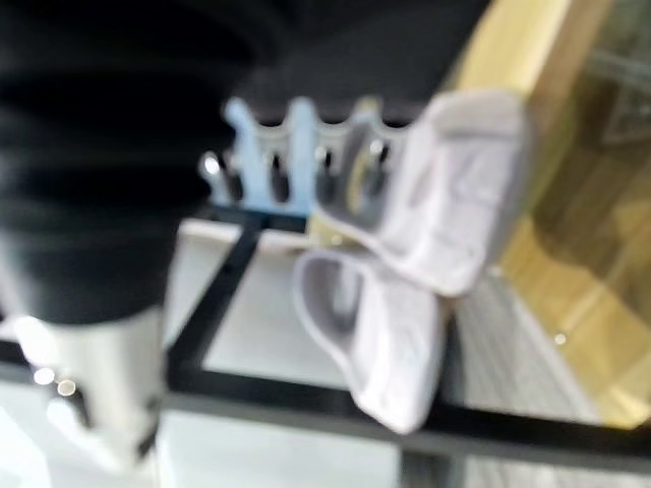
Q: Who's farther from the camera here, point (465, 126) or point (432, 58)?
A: Point (465, 126).
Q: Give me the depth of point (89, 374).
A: 9.1 centimetres.
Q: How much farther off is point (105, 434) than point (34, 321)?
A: 3.4 centimetres.
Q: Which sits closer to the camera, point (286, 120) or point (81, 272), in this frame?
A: Point (81, 272).
